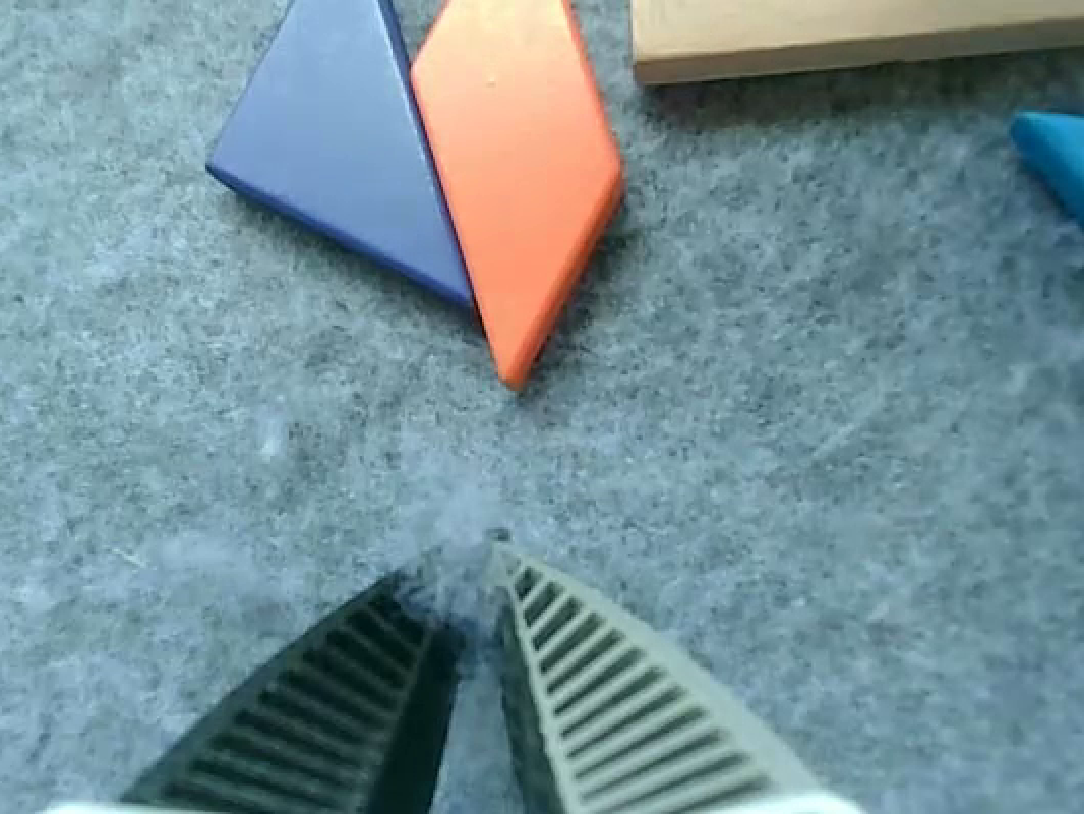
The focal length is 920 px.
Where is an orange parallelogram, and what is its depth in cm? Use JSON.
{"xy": [525, 149], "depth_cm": 13.2}
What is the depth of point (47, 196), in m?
0.154
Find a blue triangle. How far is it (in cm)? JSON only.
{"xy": [322, 143], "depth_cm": 13.7}
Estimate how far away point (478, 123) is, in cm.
13.3
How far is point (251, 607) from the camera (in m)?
0.144
